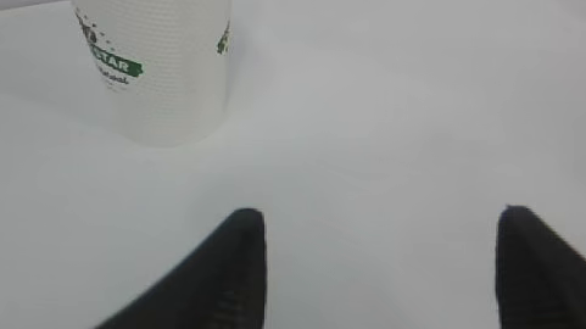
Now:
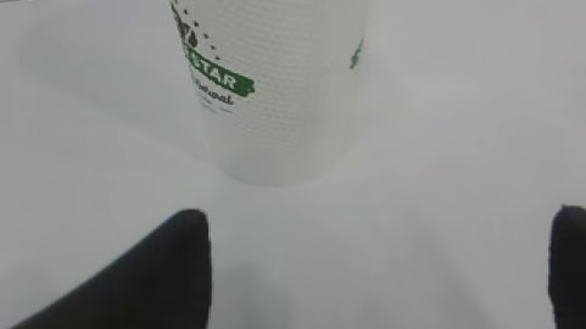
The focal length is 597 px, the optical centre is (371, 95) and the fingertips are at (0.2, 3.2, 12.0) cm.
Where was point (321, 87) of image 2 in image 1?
[195, 67]
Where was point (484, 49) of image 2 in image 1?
[346, 34]
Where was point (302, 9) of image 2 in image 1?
[170, 10]
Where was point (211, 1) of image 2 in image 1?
[103, 9]
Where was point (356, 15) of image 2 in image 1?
[216, 12]
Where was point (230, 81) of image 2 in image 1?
[124, 65]
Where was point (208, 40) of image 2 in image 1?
[104, 37]
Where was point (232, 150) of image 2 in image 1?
[132, 120]
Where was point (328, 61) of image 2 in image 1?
[196, 47]
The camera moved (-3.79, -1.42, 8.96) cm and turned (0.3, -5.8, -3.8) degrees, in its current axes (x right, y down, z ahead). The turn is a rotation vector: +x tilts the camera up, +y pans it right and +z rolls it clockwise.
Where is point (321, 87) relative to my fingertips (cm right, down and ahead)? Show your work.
Match in image 1: (195, 67)
Lens distortion: small
With the camera's turn undone = (195, 67) rotated by (-0.3, 5.8, 3.8) degrees = (261, 61)
Disparity in x = 261 − 321 = -60 px
Pixels from centre = 261 − 371 = -110 px
Depth = (focal length × move right − pixels from centre × move ahead) / disparity = (597 × (-3.79) − (-110) × 8.96) / (-60) = (-2262.63 − (-985.6)) / (-60) = -1277.03 / (-60) = 21.3 cm
Right of the camera = (x − centre x) × depth / focal length = (321 − 371) × 21.3 / 597 = -1.8 cm
Down from the camera = (y − centre y) × depth / focal length = (87 − 95) × 21.3 / 597 = -0.3 cm
Offset = (right, down, depth) − fingertips = (-1.8, -0.3, 21.3) − (0.2, 3.2, 12.0) = (-2.0, -3.5, 9.3) cm
Would closing now pinch that exact spot? no
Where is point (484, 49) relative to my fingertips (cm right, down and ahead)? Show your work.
Match in image 1: (346, 34)
Lens distortion: small
With the camera's turn undone = (346, 34) rotated by (-0.3, 5.8, 3.8) degrees = (410, 38)
Disparity in x = 410 − 484 = -74 px
Pixels from centre = 410 − 371 = 39 px
Depth = (focal length × move right − pixels from centre × move ahead) / disparity = (597 × (-3.79) − 39 × 8.96) / (-74) = (-2262.63 − 349.44) / (-74) = -2612.07 / (-74) = 35.3 cm
Right of the camera = (x − centre x) × depth / focal length = (484 − 371) × 35.3 / 597 = 6.7 cm
Down from the camera = (y − centre y) × depth / focal length = (49 − 95) × 35.3 / 597 = -2.7 cm
Offset = (right, down, depth) − fingertips = (6.7, -2.7, 35.3) − (0.2, 3.2, 12.0) = (6.5, -5.9, 23.3) cm
Would closing now pinch that exact spot? no
